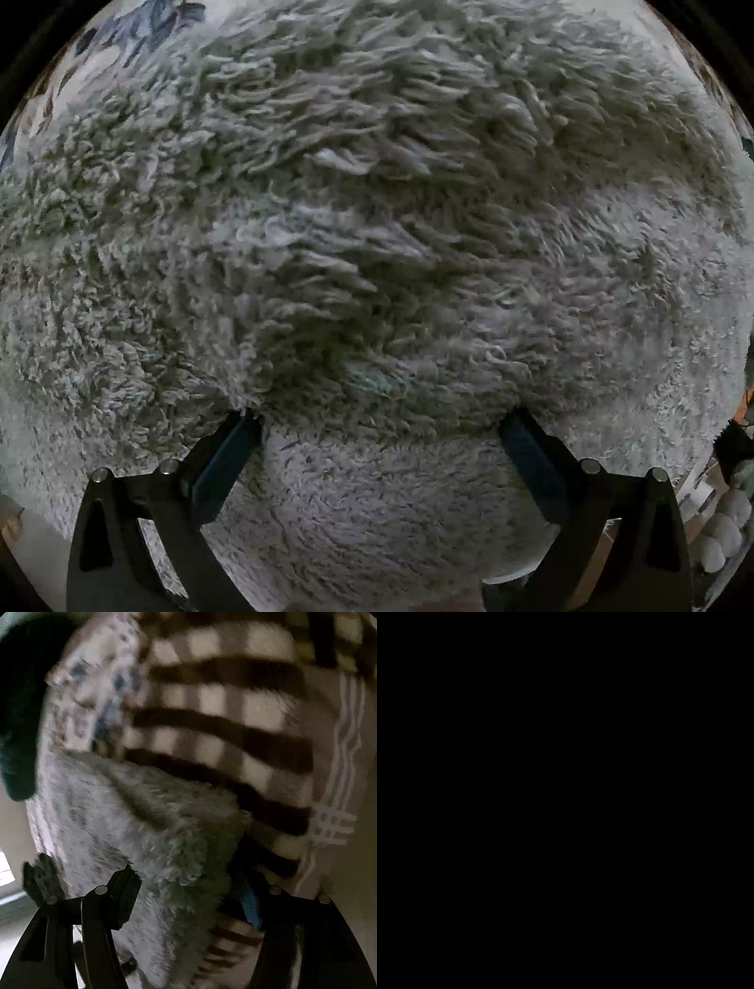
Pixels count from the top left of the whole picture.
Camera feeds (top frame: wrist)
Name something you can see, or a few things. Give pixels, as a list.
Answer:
- grey fleecy pants (377, 245)
- flowered sheet (141, 28)

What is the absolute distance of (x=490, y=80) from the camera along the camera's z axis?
0.066 m
